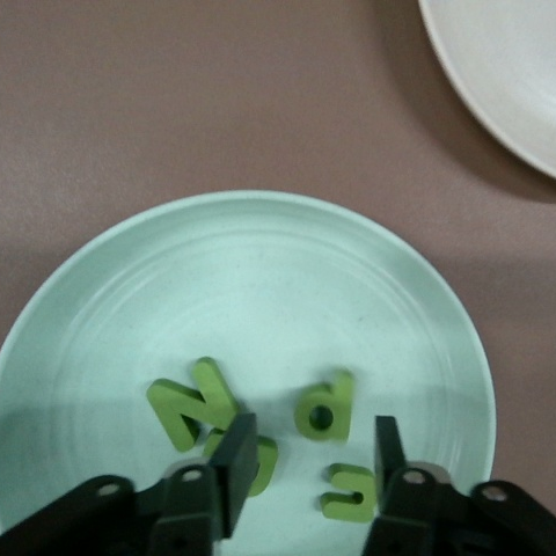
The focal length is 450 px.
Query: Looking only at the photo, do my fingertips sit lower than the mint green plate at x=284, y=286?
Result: Yes.
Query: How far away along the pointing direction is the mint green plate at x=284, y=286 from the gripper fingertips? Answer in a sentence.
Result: Measured along the approach axis, the fingertips are short of the mint green plate at x=284, y=286 by 3.4 centimeters.
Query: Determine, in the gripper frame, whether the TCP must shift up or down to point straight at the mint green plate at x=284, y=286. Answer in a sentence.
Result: In the gripper's frame, the vertical direction toward the mint green plate at x=284, y=286 is up.
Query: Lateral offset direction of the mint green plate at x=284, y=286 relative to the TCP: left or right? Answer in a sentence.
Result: To line up with the mint green plate at x=284, y=286, the gripper must shift left.
